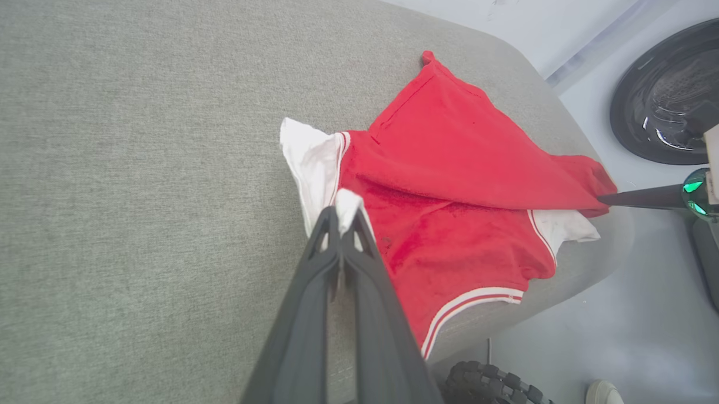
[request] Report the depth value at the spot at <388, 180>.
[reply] 24.1 cm
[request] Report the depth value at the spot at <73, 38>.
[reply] 20.4 cm
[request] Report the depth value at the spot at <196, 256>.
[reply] 18.6 cm
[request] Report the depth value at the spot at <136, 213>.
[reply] 17.8 cm
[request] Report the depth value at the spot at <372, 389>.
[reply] 5.5 cm
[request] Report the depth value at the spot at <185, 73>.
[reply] 23.0 cm
